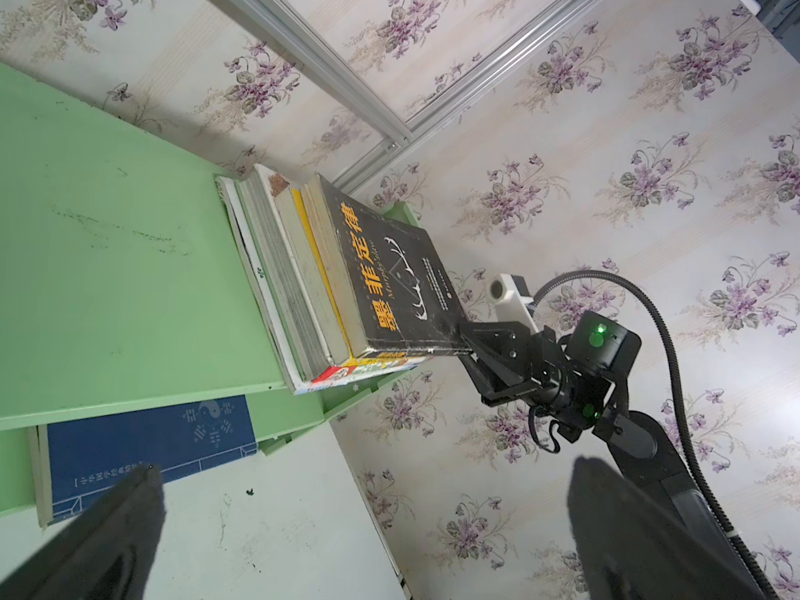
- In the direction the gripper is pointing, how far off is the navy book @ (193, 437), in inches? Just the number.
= 7.6
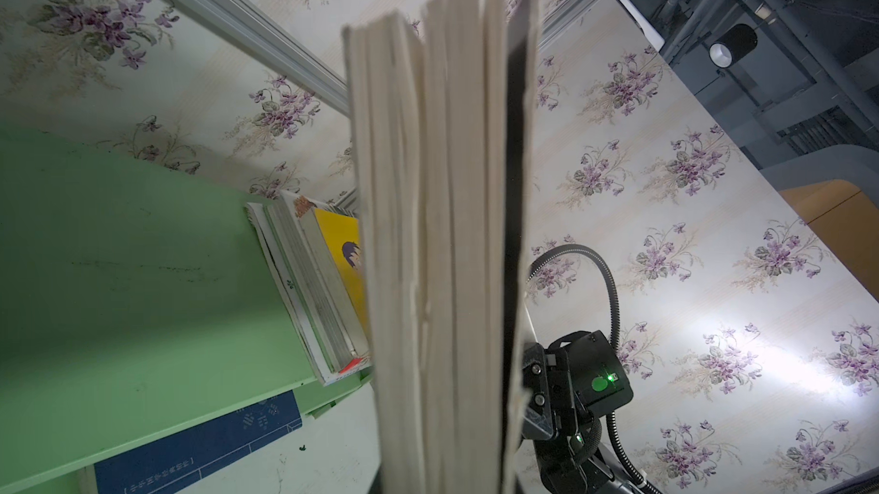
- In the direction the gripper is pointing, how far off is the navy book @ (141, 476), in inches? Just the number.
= 3.4
